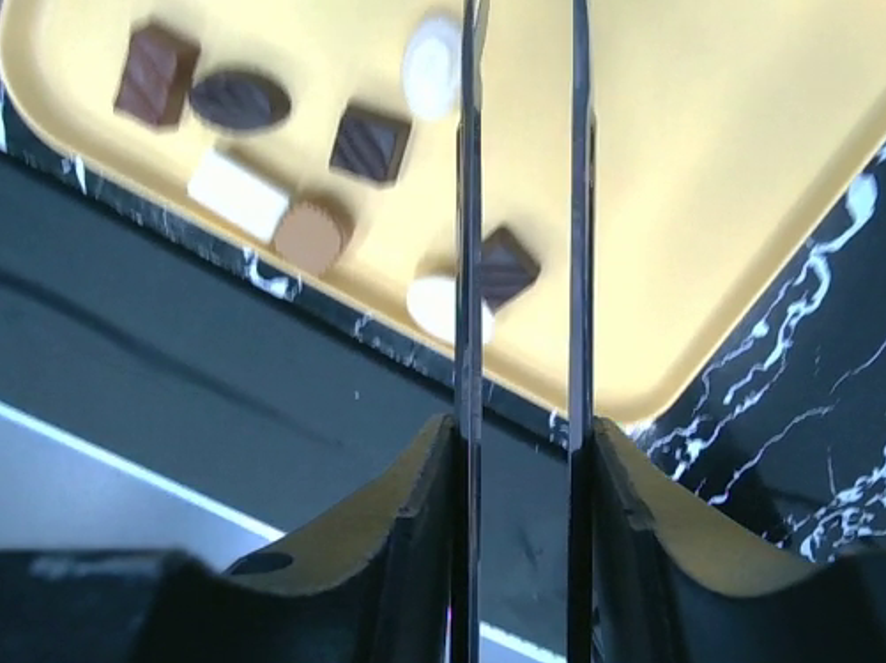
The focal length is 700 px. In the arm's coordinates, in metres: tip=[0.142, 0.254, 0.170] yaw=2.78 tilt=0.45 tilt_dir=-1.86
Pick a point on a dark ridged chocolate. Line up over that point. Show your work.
Dark ridged chocolate: at (237, 101)
Where the gripper would land: (540, 233)
Gap right in the picture ≈ -0.114 m
Gap up in the picture ≈ 0.056 m
Picture right, in the arm's axes = (cos(yaw), sin(yaw)) = (cos(2.78), sin(2.78)) = (-0.935, 0.354)
Picture up, in the arm's axes = (-sin(yaw), cos(yaw)) = (-0.354, -0.935)
Move = gap right × picture right + gap up × picture up = -0.114 × (-0.935, 0.354) + 0.056 × (-0.354, -0.935) = (0.087, -0.093) m
Goal = tip + move = (0.142, 0.254) + (0.087, -0.093) = (0.229, 0.161) m
Distance to move = √(0.087² + (-0.093)²) = 0.127 m
Lined up already (within 0.02 m)? 0.127 ≥ 0.02, so no
